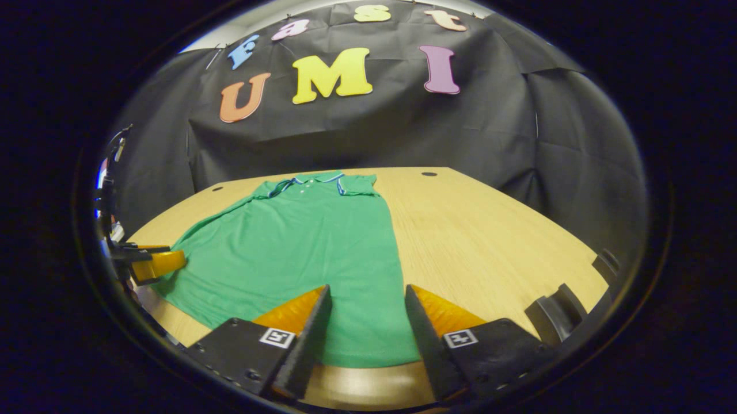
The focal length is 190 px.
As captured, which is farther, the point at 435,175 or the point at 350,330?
the point at 435,175

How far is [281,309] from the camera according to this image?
9.8cm

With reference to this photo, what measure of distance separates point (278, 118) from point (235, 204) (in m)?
0.505

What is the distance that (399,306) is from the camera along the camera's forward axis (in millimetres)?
146

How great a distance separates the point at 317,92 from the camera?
1.933 ft

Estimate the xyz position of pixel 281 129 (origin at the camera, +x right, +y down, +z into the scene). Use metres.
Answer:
(-0.377, -0.405, 0.647)

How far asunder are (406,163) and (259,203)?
57.6 centimetres

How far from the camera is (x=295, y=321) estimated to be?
85mm

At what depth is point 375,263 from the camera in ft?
0.688

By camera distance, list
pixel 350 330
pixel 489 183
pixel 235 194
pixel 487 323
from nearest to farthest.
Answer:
pixel 487 323, pixel 350 330, pixel 235 194, pixel 489 183

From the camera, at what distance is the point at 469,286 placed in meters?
0.161

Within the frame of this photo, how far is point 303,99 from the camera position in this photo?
600mm

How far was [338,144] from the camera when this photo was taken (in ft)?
2.271

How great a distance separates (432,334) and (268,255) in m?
0.229

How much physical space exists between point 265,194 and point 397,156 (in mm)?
522

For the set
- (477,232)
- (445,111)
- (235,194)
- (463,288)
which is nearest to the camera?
(463,288)

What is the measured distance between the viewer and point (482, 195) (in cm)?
40.2

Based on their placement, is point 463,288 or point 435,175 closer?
point 463,288

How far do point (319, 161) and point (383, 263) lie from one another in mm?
648

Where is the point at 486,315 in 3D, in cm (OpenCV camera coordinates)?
(11.0, 11.1, 12.2)

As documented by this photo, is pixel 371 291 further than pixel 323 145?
No

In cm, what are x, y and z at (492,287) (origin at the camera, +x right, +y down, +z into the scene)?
(13.3, 9.3, 15.2)

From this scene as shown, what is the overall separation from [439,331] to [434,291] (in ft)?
0.303
